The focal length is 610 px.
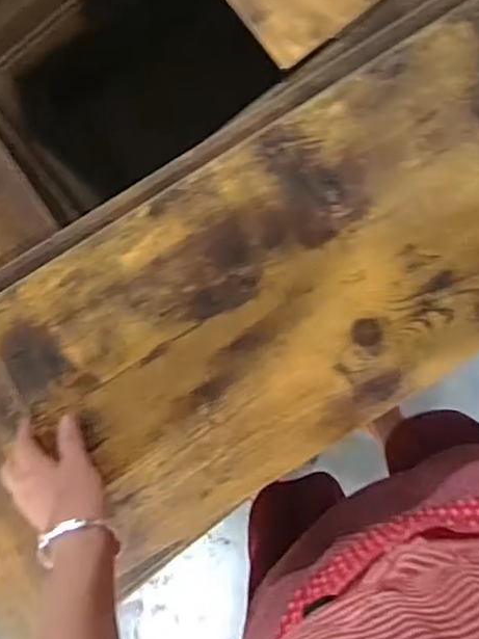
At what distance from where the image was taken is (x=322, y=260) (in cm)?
54.8

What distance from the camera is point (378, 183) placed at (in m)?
0.529

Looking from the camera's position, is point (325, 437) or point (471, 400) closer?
point (325, 437)

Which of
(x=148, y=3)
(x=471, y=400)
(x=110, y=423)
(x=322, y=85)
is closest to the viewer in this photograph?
(x=322, y=85)

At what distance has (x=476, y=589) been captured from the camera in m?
0.325

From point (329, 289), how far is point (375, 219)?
0.075 meters

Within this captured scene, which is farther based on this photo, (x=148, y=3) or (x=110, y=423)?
(x=148, y=3)

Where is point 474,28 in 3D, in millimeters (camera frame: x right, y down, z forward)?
(215, -265, 506)

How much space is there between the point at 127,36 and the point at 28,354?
1.764 ft

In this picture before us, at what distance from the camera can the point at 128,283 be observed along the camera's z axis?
1.834ft

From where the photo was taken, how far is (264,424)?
56.9 centimetres

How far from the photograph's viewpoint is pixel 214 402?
57.4cm

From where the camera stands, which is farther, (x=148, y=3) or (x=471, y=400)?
(x=471, y=400)

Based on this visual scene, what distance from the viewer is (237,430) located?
57.3cm

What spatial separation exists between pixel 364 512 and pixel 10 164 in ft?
1.720

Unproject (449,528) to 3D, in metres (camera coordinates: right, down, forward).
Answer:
(0.156, 0.146, 0.494)

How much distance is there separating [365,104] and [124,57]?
510mm

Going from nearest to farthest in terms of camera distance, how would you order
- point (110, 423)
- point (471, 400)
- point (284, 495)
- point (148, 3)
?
point (110, 423) < point (148, 3) < point (284, 495) < point (471, 400)

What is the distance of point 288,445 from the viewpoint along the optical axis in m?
0.568

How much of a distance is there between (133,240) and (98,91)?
0.455 metres

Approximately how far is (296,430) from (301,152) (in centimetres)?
24.5

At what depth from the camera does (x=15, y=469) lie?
22.52 inches

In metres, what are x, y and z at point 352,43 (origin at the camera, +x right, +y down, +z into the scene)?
(0.106, -0.258, 0.524)
